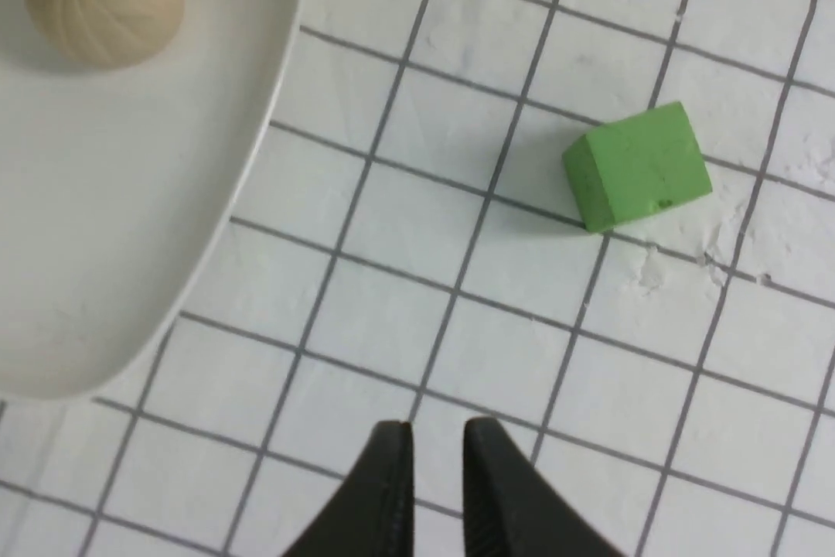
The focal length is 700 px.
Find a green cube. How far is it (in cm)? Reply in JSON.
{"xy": [634, 163], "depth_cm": 23.8}
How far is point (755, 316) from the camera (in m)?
0.272
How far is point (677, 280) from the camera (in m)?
0.272
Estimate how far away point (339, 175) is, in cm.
27.3
